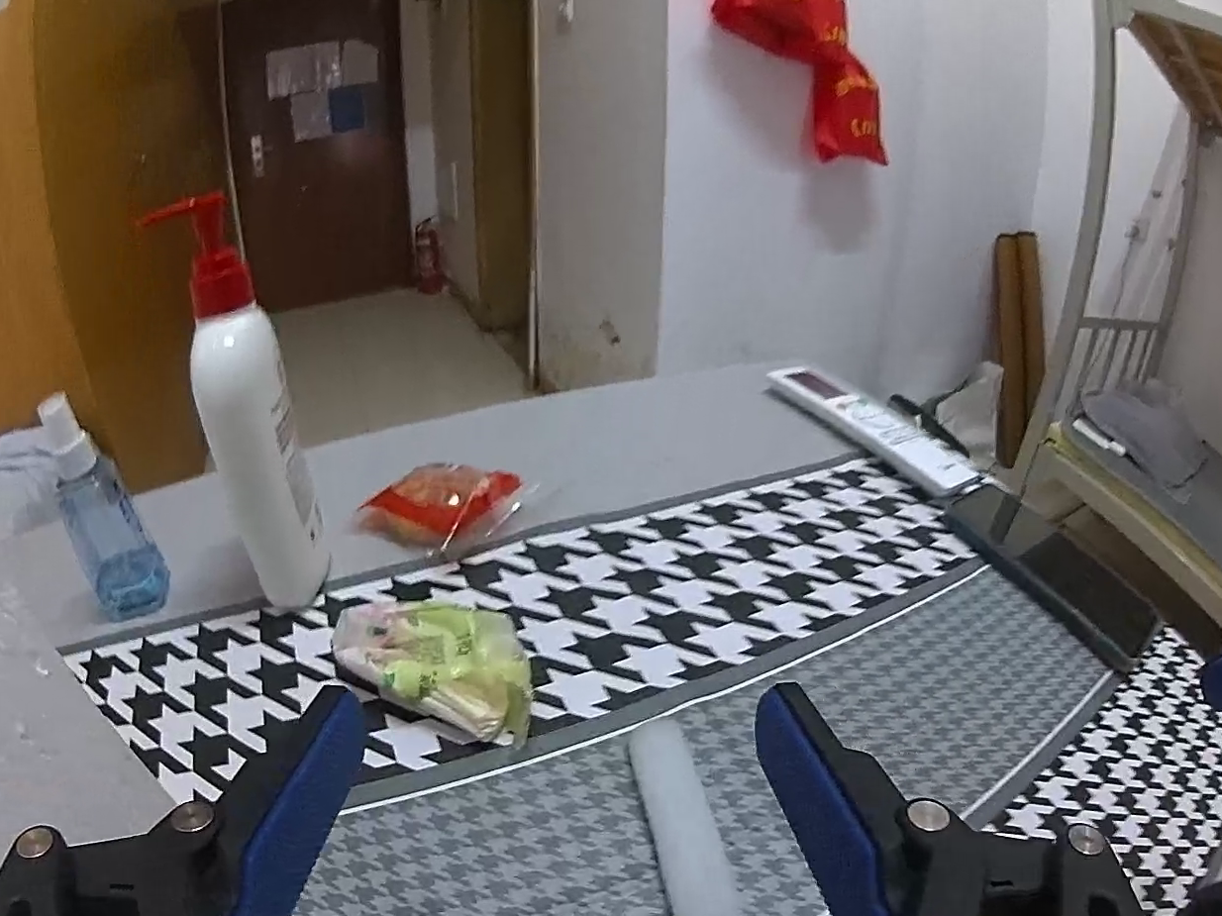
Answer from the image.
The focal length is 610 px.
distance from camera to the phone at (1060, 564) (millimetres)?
Maybe 285 mm.

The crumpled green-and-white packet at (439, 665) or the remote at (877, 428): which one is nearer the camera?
The crumpled green-and-white packet is closer to the camera.

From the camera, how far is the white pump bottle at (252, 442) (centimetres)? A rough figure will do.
It's 23 cm away.

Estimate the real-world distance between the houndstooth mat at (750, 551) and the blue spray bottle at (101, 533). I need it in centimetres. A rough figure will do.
approx 35 cm

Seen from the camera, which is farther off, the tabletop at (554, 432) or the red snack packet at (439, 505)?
Farther: the tabletop

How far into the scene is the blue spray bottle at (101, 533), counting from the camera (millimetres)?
Roughly 255 mm from the viewpoint.

